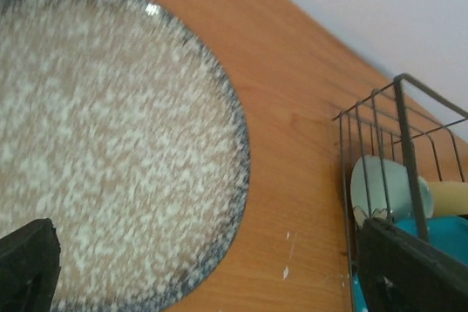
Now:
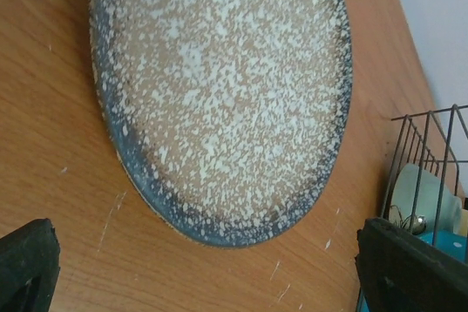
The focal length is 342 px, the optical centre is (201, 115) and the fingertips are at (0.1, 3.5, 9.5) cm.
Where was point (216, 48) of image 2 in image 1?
[63, 149]
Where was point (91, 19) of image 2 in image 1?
out of view
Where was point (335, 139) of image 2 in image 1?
[243, 173]
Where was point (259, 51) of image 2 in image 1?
[118, 130]
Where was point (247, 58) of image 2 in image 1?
[105, 142]
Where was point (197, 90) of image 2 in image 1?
[50, 193]
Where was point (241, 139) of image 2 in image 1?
[121, 216]
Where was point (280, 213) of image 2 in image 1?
[190, 269]
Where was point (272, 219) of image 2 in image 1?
[181, 278]
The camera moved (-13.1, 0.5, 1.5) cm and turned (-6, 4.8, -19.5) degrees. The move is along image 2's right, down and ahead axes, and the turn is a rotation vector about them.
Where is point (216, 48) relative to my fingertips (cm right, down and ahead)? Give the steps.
Match in image 1: (63, 149)
Lens distortion: small
Without the rotation = (63, 149) rotated by (6, -4.8, 19.5) degrees = (31, 59)
Shift in x = 31 − 216 = -185 px
Pixels from centre = 31 − 201 = -170 px
Depth = (focal length × move right − pixels from centre × move ahead) ÷ shift = (342 × (-13.1) − (-170) × 1.5) ÷ (-185) = (-4480.2 − (-255)) ÷ (-185) = -4225.2 ÷ (-185) = 22.8 cm
Right of the camera = (x − centre x) × depth ÷ focal length = (216 − 201) × 22.8 ÷ 342 = 1.0 cm
Down from the camera = (y − centre y) × depth ÷ focal length = (48 − 115) × 22.8 ÷ 342 = -4.5 cm
From the fingertips = (right, down, depth) − fingertips = (1.0, -4.5, 22.8) − (0.1, 3.5, 9.5) = (0.9, -8.0, 13.3) cm
Between the fingers? no
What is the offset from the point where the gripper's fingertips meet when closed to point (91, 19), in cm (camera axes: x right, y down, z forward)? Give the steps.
Match in image 1: out of view, so can't triangulate
Depth by eye ≈ 15.3 cm
Right of the camera = (x − centre x) × depth ÷ focal length = (91 − 201) × 15.3 ÷ 342 = -4.9 cm
Down from the camera = (y − centre y) × depth ÷ focal length = (19 − 115) × 15.3 ÷ 342 = -4.3 cm
From the fingertips = (right, down, depth) − fingertips = (-4.9, -4.3, 15.3) − (0.1, 3.5, 9.5) = (-5.0, -7.8, 5.8) cm
Between the fingers? no
